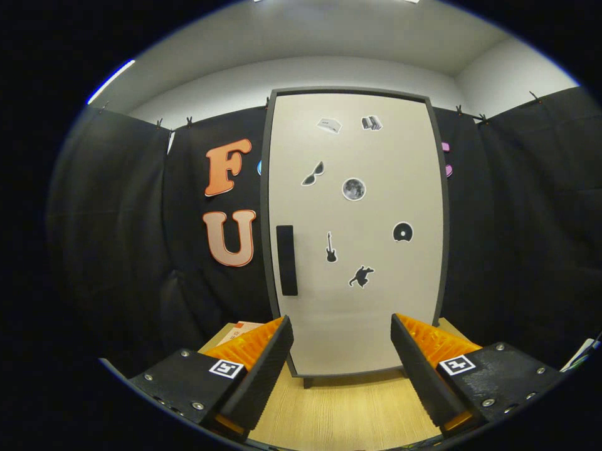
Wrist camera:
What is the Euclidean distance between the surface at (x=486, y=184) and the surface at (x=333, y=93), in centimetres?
It's about 94.8 cm.

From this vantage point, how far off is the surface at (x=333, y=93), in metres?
Roughly 0.299 m.

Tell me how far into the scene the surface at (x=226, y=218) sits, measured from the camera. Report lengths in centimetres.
86.8 cm.

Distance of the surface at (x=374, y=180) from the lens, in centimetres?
Roughly 29.8 cm from the viewpoint.

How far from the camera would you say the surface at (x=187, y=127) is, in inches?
Its depth is about 36.0 in.

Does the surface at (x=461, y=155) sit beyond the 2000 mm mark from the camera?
nope

